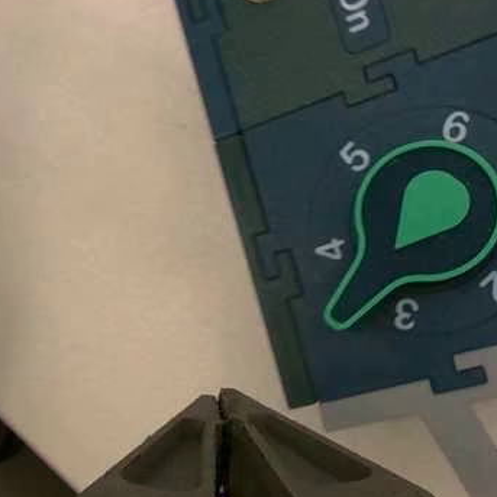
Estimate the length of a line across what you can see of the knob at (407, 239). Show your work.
Physical size ≈ 3.9 cm
Opposite edges: (372, 165), (427, 281)
Size in the image = √((427 − 372)² + (281 − 165)²) = 128 px
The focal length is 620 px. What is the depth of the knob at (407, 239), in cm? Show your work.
Distance = focal length × physical size ÷ size in the image = 620 × 3.9 ÷ 128 = 18.9 cm
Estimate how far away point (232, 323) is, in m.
0.308
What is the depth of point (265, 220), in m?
0.217
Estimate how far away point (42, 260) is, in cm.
34.8
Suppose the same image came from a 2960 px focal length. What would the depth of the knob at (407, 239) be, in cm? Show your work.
Distance = focal length × physical size ÷ size in the image = 2960 × 3.9 ÷ 128 = 90.2 cm
